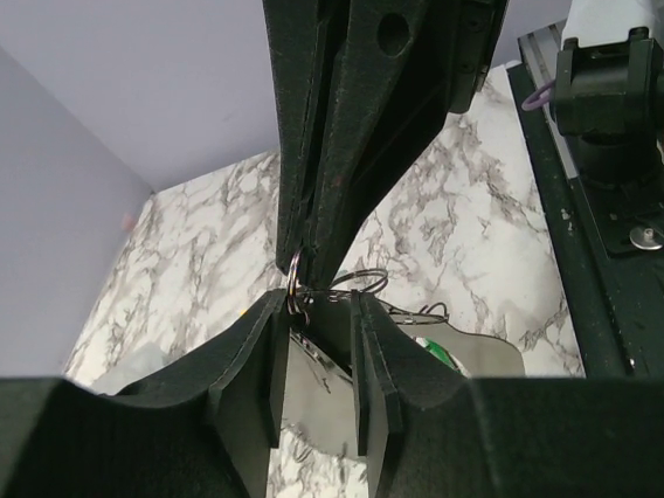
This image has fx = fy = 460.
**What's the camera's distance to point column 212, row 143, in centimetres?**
roughly 85.6cm

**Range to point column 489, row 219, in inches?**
roughly 19.4in

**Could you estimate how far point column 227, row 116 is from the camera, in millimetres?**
roughly 806mm

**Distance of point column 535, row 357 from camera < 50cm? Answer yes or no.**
yes

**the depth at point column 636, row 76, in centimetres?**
roughly 33.0cm

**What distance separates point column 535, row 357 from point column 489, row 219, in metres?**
roughly 0.166m

